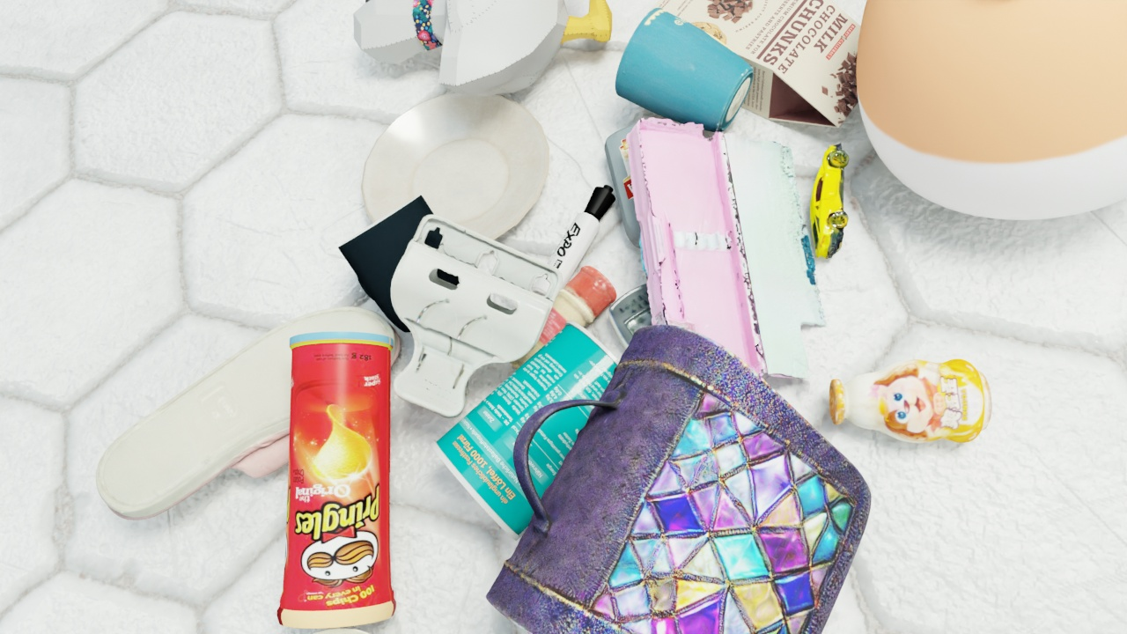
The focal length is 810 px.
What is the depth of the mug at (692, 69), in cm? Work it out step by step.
Edges: (627, 44), (743, 102)
Real size ≈ 12.0 cm
Size in the image = √((743 - 627)² + (102 - 44)²) = 130 px
Distance = focal length × real size / size in the image = 810 × 12.0 / 130 = 74.8 cm
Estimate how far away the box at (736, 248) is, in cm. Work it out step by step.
Edges: (721, 133), (759, 375)
Real size ≈ 20.5 cm
Size in the image = √((759 - 721)² + (375 - 133)²) = 245 px
Distance = focal length × real size / size in the image = 810 × 20.5 / 245 = 67.8 cm
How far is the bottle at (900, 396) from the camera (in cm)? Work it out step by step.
Edges: (829, 400), (991, 400)
Real size ≈ 12.2 cm
Size in the image = 991 - 829 = 162 px
Distance = focal length × real size / size in the image = 810 × 12.2 / 162 = 61.0 cm
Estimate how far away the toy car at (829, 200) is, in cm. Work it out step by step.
Edges: (829, 146), (828, 258)
Real size ≈ 9.7 cm
Size in the image = √((829 - 828)² + (258 - 146)²) = 112 px
Distance = focal length × real size / size in the image = 810 × 9.7 / 112 = 70.2 cm
